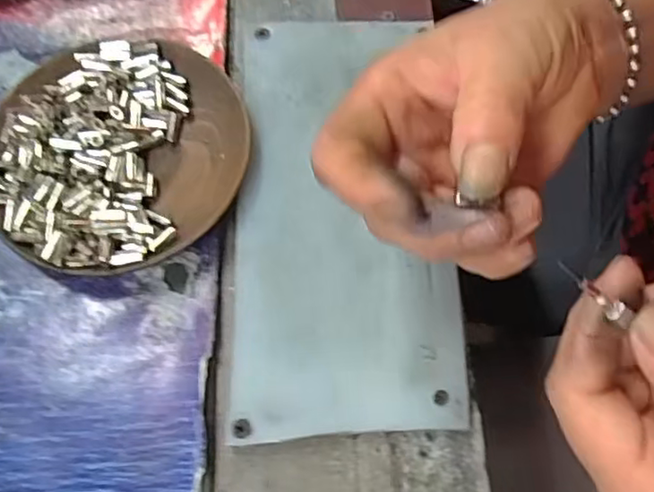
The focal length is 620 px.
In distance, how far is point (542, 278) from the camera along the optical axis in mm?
415

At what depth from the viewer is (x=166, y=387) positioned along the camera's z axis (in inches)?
9.88

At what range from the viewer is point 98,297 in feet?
0.88

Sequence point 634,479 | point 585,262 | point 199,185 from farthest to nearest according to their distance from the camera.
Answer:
point 585,262 → point 199,185 → point 634,479

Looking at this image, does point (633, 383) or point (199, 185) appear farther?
point (199, 185)

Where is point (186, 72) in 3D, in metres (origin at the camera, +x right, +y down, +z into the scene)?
(-0.066, -0.082, 0.296)

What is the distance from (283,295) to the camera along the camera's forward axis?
0.848ft

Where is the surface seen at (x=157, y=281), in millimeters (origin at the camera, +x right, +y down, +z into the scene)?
(-73, 15, 269)

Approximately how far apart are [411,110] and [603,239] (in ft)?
0.77

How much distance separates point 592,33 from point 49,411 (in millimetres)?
260

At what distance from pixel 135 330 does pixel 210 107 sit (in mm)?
108

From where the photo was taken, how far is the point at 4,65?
1.021 feet

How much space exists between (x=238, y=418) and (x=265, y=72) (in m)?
0.16

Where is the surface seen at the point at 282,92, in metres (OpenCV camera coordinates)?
(-0.021, -0.074, 0.299)

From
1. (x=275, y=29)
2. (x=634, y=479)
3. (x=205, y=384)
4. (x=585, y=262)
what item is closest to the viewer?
(x=634, y=479)

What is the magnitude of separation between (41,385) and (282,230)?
116 millimetres

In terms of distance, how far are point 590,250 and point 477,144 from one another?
25.2cm

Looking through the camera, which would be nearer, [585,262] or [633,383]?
[633,383]

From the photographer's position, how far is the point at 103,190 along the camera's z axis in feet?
0.87

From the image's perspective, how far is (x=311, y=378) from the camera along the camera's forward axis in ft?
0.81

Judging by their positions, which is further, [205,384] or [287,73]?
[287,73]

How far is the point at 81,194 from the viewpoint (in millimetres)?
263

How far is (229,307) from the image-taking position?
0.27 m
